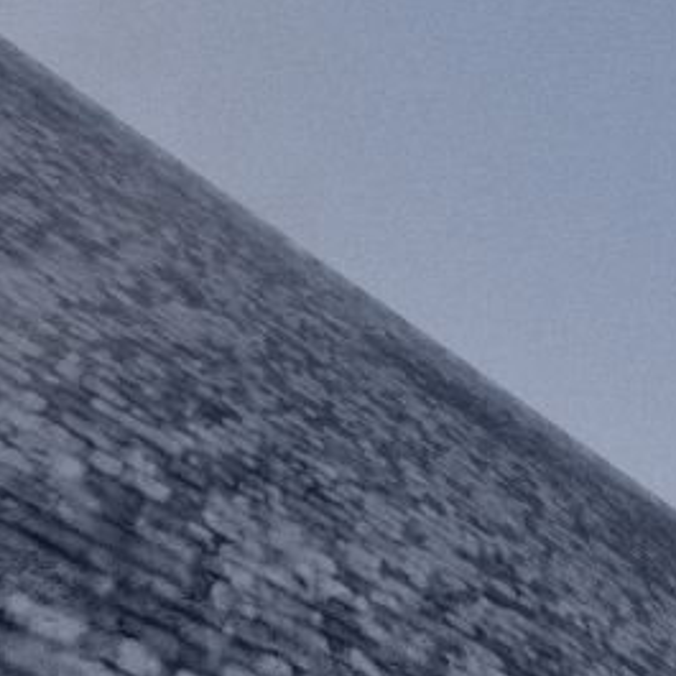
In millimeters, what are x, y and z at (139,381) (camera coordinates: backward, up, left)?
(-5575, -320, 1371)

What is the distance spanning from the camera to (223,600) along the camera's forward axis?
4366mm

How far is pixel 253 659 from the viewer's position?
415 centimetres

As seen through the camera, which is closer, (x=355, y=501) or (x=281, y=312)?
(x=355, y=501)

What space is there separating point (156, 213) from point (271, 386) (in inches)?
102

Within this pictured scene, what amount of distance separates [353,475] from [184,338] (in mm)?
1729

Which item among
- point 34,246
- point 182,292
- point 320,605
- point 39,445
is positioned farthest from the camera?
point 182,292

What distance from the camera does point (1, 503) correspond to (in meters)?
3.91

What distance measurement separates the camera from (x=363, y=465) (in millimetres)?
6718

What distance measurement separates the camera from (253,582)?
4657 mm

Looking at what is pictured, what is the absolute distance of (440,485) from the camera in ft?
24.2

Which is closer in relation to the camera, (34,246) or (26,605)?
(26,605)

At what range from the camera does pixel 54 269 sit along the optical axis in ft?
20.2

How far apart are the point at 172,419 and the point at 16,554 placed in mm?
1865

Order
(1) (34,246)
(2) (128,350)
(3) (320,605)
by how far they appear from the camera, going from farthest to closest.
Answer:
(1) (34,246)
(2) (128,350)
(3) (320,605)

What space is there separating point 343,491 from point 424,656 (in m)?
1.49

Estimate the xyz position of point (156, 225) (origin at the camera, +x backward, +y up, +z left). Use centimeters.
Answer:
(-818, 101, 177)

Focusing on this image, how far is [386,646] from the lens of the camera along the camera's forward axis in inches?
196

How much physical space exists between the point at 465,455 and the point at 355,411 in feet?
5.07

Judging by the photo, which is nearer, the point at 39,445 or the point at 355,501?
the point at 39,445

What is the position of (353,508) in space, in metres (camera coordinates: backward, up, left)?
(-6.07, -1.31, -0.11)

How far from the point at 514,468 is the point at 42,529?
244 inches

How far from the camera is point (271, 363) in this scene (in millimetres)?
7235
